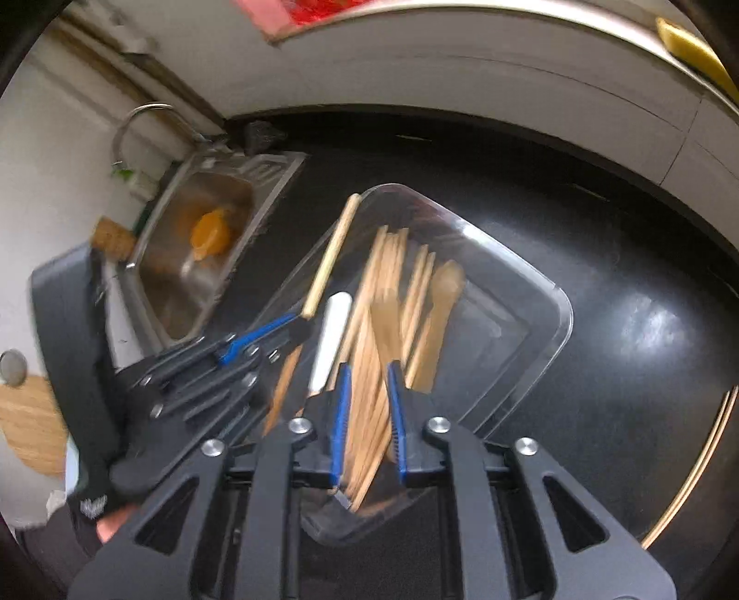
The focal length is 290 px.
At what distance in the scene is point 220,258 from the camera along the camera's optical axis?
0.602m

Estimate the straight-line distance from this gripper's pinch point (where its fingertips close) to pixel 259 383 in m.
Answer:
0.053

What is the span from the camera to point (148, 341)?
412 millimetres

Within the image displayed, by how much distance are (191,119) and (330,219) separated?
561 millimetres

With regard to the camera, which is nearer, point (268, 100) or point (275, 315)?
point (275, 315)

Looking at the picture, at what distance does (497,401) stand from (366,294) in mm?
146

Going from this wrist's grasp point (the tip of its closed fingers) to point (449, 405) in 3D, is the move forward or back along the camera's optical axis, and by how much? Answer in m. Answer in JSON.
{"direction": "forward", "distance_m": 0.084}

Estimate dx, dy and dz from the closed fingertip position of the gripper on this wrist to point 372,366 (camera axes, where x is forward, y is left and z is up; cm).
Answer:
(10.8, 0.1, -1.8)

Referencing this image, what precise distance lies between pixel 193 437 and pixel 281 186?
356mm

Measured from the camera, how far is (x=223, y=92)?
0.391 metres

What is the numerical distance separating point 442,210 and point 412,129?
0.522 ft

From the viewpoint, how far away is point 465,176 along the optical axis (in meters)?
0.268

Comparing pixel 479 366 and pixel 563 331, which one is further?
pixel 479 366

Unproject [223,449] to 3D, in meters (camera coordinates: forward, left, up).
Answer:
(0.064, 0.042, -0.042)

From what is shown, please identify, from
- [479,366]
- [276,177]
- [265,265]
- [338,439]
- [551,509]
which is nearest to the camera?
[551,509]

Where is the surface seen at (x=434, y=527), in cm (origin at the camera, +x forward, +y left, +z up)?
(18.4, -5.5, -19.7)

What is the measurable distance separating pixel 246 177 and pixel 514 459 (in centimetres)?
50.8

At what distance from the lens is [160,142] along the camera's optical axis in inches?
21.52

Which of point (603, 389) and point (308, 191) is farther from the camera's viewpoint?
point (308, 191)

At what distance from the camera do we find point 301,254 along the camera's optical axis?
318 mm

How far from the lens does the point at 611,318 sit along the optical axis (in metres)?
0.179

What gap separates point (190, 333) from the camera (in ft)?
1.149

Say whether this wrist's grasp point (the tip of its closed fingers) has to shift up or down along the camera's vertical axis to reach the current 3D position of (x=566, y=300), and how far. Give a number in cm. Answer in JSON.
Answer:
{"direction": "up", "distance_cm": 3.7}

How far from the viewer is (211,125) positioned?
50.4 centimetres

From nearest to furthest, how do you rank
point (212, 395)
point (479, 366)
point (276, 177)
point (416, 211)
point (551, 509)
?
1. point (551, 509)
2. point (212, 395)
3. point (479, 366)
4. point (416, 211)
5. point (276, 177)

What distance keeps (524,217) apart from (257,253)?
0.318 metres

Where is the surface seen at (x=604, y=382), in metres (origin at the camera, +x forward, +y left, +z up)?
(0.169, -0.193, -0.067)
